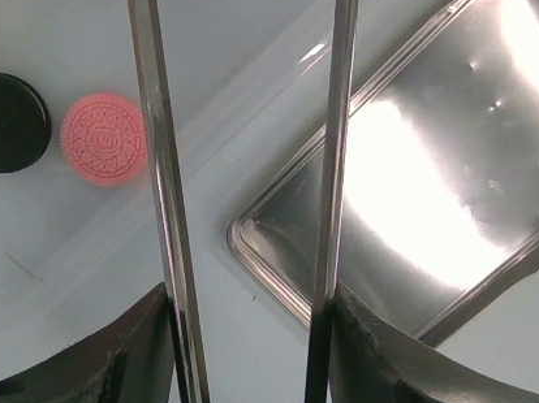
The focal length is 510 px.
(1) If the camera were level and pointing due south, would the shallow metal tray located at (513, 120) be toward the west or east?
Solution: West.
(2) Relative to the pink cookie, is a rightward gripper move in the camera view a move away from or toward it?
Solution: Away from.
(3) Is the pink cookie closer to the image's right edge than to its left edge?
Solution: No.
